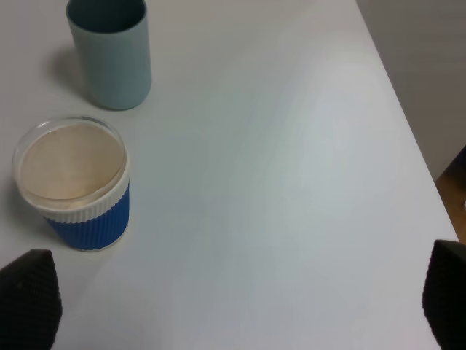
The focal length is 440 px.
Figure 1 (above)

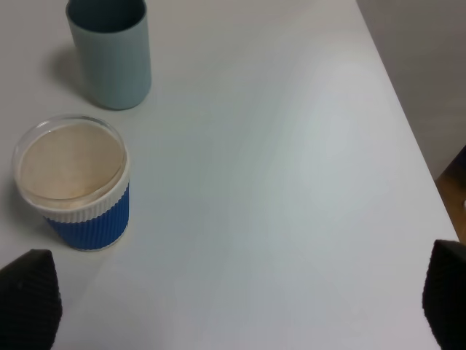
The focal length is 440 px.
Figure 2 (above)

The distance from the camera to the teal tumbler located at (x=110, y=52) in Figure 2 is 38.1 centimetres.
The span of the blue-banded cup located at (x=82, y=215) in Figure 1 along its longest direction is 9.9 centimetres.
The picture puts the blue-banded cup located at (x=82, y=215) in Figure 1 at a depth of 29.2 centimetres.
